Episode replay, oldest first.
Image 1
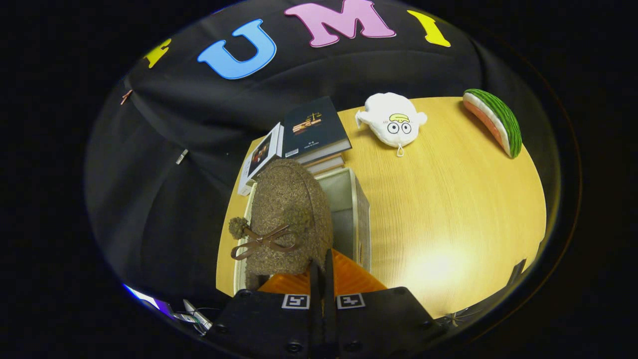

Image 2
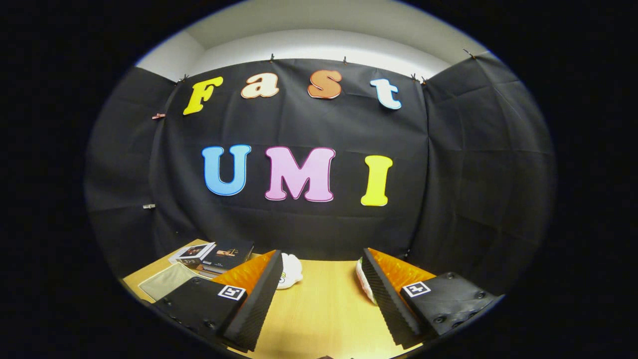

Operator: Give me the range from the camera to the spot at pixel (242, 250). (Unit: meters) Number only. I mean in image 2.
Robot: 0.597
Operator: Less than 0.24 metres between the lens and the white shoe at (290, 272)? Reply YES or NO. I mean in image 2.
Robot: NO
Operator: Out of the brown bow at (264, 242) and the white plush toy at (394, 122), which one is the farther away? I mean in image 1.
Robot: white plush toy
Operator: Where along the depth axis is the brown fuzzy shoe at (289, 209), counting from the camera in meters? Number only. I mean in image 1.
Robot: 0.125
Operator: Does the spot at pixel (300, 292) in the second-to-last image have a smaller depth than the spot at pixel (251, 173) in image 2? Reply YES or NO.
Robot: YES
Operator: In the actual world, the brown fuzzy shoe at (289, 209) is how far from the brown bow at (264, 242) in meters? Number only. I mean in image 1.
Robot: 0.035
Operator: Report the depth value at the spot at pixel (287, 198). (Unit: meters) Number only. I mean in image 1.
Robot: 0.131
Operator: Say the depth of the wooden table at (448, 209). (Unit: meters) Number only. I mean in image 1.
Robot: 0.286
